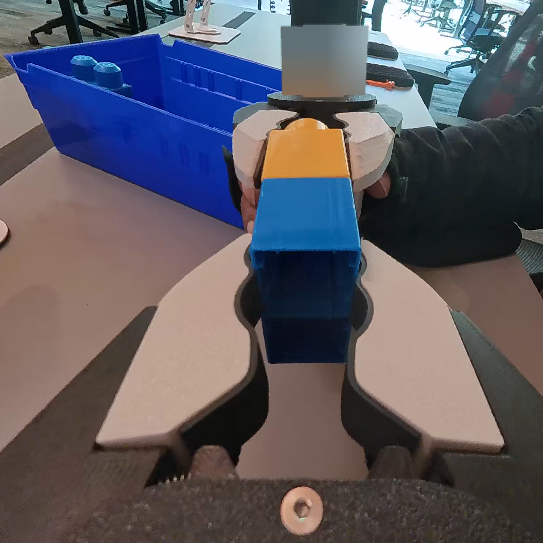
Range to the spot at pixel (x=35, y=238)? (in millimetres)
The depth is 340 millimetres.
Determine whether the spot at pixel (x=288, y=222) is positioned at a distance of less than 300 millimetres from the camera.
Yes
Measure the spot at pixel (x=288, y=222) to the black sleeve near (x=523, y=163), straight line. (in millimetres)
Looks like 357 millimetres.
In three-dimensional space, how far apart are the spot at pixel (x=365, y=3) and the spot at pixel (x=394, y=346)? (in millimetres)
About 3463 millimetres.
